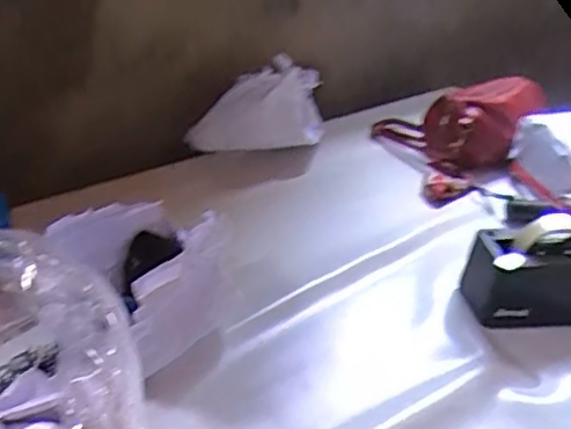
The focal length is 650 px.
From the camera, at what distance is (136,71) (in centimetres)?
101.2

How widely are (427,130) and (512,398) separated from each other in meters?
0.489

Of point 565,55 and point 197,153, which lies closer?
point 197,153

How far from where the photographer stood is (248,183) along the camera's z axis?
954mm

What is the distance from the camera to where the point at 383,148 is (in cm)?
104.4

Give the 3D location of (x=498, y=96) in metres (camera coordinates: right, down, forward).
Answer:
(0.340, -0.188, 1.051)

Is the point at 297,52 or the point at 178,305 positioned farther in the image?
the point at 297,52

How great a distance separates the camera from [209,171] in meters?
0.947

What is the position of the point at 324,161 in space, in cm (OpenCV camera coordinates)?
(6.0, -8.0, 99.2)

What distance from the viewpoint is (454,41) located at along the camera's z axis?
132.7cm

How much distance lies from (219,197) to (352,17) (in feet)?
1.348

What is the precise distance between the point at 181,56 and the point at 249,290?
0.409 m

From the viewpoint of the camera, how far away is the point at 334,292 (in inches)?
30.02

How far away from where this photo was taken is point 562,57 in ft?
5.088

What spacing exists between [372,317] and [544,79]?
3.421 ft

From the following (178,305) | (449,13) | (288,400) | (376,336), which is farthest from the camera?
(449,13)

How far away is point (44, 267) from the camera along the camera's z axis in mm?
376

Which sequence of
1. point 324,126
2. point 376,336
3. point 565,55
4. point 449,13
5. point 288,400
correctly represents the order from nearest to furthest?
1. point 288,400
2. point 376,336
3. point 324,126
4. point 449,13
5. point 565,55

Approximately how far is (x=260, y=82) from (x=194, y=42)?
14.0cm

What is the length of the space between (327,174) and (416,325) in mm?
280

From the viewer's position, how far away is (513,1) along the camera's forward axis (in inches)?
53.87

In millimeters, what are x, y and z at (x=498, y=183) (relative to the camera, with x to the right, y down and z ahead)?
(333, -48, 1028)

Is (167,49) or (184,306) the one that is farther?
(167,49)
